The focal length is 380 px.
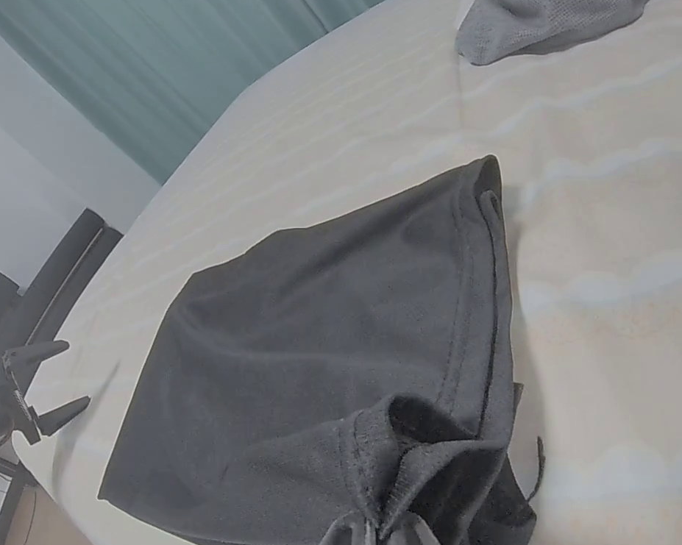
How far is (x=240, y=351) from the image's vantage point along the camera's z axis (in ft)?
0.747

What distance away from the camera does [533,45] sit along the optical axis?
28.4 centimetres

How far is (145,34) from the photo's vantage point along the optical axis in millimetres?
1694

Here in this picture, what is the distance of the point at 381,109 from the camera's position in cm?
39.7

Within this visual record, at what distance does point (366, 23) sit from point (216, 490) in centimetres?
109.8

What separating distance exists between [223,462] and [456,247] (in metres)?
0.167

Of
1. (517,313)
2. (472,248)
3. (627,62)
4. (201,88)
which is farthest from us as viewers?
(201,88)

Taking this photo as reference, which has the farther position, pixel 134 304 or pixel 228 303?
pixel 134 304

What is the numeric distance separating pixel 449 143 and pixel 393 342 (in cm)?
17.3

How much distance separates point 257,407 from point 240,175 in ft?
1.485

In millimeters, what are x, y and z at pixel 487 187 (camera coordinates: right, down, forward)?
(76, -46, 191)

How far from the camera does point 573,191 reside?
0.174 metres

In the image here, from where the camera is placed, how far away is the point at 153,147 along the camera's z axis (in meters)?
2.285

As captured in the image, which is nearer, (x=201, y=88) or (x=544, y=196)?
(x=544, y=196)

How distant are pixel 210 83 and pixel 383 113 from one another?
1.822 meters

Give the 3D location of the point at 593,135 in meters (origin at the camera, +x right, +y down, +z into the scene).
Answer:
(0.143, -0.083, 0.189)

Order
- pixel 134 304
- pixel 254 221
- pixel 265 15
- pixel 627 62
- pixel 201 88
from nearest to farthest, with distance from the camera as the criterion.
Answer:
1. pixel 627 62
2. pixel 254 221
3. pixel 134 304
4. pixel 265 15
5. pixel 201 88

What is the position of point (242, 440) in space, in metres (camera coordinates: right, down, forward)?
(-0.054, 0.088, 0.189)

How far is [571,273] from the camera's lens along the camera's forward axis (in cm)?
14.9

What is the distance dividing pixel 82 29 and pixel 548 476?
2605 mm

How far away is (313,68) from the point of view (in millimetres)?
858

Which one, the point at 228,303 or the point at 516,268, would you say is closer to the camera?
the point at 516,268

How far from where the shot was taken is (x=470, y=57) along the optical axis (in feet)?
1.129
